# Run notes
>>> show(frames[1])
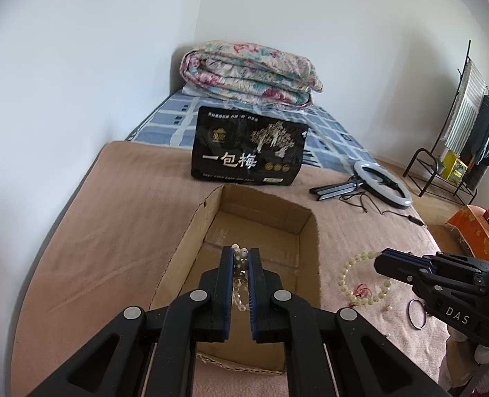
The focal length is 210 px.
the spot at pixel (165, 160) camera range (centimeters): 45.9
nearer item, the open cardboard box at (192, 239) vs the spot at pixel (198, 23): open cardboard box at (192, 239)
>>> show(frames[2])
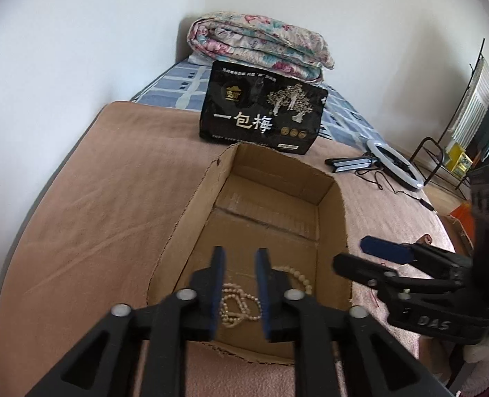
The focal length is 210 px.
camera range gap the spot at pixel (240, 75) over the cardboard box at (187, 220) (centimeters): 12.4
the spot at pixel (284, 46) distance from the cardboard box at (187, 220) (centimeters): 100.7
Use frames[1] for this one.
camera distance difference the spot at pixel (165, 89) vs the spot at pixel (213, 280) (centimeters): 77.9
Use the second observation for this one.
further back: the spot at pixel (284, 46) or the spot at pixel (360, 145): spot at pixel (284, 46)
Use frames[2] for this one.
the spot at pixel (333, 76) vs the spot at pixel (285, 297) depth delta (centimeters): 126.1
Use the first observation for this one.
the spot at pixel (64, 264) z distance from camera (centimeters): 21.9
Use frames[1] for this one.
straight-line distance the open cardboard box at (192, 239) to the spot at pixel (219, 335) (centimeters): 22.4
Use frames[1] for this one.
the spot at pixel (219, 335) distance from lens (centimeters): 6.4
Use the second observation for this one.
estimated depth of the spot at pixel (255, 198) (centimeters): 31.1
